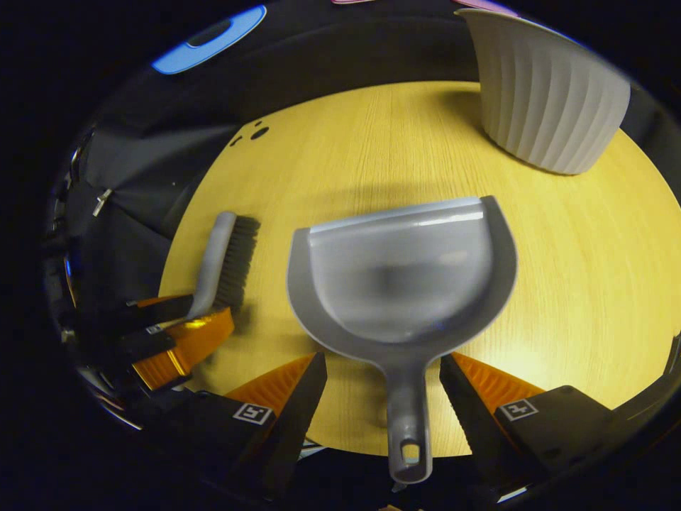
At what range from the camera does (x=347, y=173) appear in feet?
0.92

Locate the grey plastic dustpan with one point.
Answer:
(405, 284)

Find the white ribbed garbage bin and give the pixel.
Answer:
[545, 99]

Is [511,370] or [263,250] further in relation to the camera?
[263,250]

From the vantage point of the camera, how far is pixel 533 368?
4.56 inches

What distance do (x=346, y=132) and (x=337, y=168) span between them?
0.371ft

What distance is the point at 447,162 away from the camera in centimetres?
23.6

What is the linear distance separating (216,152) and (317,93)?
0.40 m

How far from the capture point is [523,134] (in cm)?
15.7

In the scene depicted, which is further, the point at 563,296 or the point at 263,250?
the point at 263,250

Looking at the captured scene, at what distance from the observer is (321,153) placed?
327 millimetres

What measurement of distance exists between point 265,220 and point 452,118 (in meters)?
0.34

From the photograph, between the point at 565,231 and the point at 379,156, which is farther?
the point at 379,156

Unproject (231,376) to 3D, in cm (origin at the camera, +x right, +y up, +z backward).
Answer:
(-14.7, -16.9, -22.7)

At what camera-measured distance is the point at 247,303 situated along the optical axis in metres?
0.26

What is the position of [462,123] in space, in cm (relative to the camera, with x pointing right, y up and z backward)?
(17.7, 23.8, -25.8)

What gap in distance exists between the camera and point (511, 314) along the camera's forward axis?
0.15 meters

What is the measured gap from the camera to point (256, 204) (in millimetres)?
331
